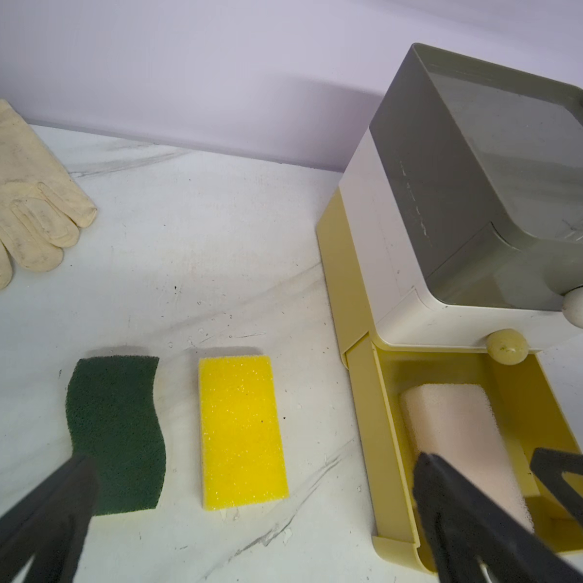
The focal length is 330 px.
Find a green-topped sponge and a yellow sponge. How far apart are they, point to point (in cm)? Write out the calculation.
Green-topped sponge: at (112, 421), depth ≈ 26.1 cm
Yellow sponge: at (242, 444), depth ≈ 27.8 cm
Difference across the image ≈ 10.5 cm
Depth difference = 27.8 - 26.1 = 1.7 cm
Straight-line distance = √(difference across the image² + depth difference²) = √(10.5² + 1.7²) = 10.6 cm
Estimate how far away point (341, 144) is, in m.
0.526
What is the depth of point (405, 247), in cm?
27.0
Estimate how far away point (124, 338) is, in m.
0.319
